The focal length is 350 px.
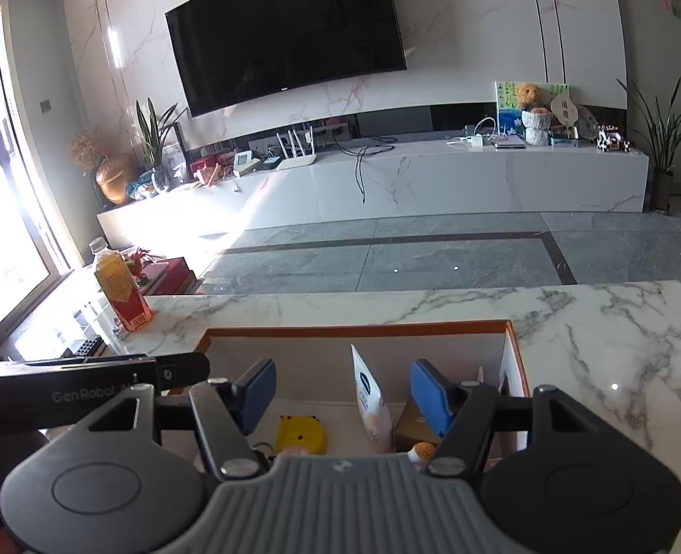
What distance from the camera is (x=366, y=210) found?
1.703 m

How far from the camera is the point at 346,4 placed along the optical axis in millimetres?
1262

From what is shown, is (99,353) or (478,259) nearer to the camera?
(99,353)

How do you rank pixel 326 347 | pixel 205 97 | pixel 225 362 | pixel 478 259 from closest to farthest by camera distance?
pixel 326 347, pixel 225 362, pixel 478 259, pixel 205 97

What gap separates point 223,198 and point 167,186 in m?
0.485

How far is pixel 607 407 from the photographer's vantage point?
0.914 feet

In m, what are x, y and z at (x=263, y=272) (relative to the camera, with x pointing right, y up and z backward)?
(-0.340, 0.019, -1.531)

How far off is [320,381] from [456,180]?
139.5 cm

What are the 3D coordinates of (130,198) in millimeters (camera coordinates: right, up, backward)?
(-1456, 548, -2094)

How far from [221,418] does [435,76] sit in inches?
70.34

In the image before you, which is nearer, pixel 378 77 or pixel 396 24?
pixel 396 24

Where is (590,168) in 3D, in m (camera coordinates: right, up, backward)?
(1.157, 0.511, -1.283)

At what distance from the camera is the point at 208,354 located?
34.3 cm

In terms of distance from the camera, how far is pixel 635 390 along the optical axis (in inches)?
10.98

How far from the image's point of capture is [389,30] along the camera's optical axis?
130.4 centimetres

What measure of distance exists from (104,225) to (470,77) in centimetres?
256.8

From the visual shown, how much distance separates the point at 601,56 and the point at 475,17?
68.7 cm

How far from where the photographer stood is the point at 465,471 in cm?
5.3

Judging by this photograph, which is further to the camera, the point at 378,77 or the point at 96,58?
the point at 96,58

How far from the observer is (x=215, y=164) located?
1.891 metres

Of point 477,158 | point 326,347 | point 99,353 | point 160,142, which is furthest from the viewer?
point 160,142

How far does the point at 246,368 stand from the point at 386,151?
1.473m

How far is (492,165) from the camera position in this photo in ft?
4.679
